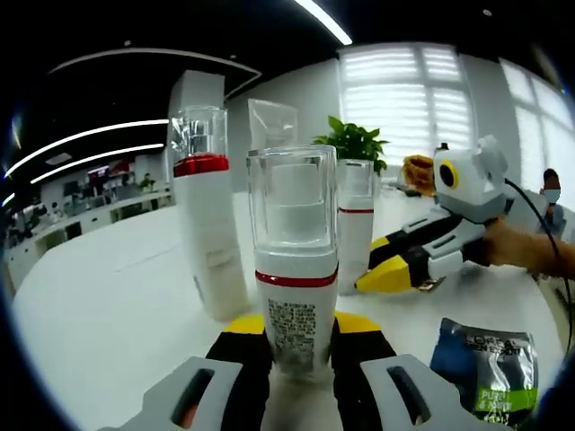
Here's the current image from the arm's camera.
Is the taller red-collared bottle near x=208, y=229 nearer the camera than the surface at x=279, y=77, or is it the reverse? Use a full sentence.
When the taller red-collared bottle near x=208, y=229 and the surface at x=279, y=77 are compared by distance to the camera, the closer is the taller red-collared bottle near x=208, y=229.
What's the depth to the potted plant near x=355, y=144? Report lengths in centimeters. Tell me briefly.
The potted plant near x=355, y=144 sits 75.3 cm from the camera.
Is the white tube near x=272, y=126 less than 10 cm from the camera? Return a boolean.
False
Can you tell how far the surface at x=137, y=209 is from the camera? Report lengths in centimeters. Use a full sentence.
Looking through the camera, the surface at x=137, y=209 is about 219.4 cm away.
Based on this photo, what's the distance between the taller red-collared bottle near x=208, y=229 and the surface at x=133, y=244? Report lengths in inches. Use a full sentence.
Measured in 3D, the distance from the taller red-collared bottle near x=208, y=229 to the surface at x=133, y=244 is 14.0 in.
